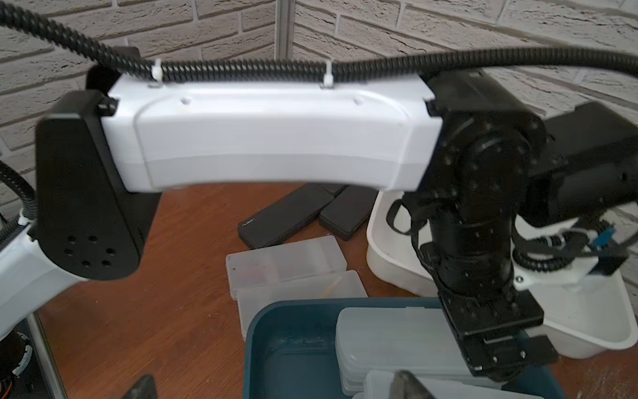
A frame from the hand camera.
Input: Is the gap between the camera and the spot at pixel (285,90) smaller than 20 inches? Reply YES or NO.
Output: YES.
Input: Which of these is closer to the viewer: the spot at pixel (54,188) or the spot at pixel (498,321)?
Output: The spot at pixel (54,188).
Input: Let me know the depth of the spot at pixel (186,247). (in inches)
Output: Roughly 21.1 inches.
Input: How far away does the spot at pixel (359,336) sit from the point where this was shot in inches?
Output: Roughly 15.6 inches.
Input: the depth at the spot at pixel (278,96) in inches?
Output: Roughly 6.1 inches.
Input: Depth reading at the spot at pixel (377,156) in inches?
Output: Roughly 6.8 inches.
